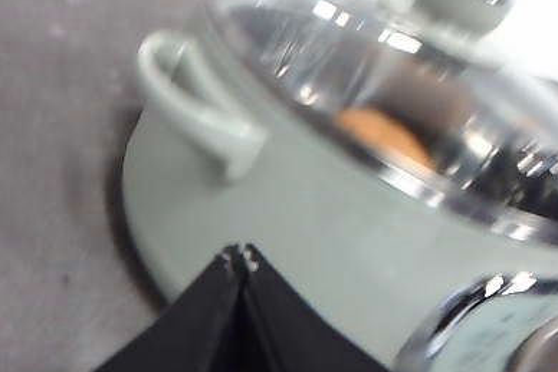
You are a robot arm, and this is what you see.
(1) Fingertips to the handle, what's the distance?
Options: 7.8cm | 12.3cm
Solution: 12.3cm
